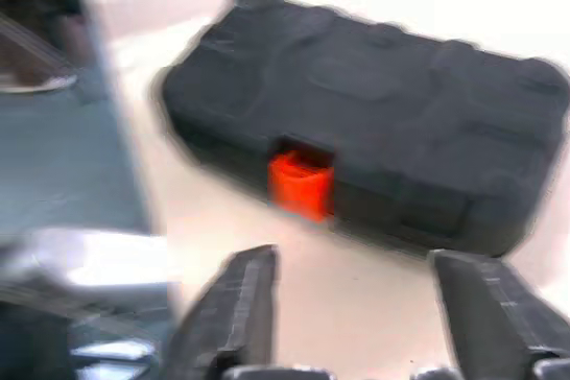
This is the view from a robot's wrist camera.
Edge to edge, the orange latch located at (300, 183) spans 1.3 inches.
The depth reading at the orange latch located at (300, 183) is 8.3 inches.
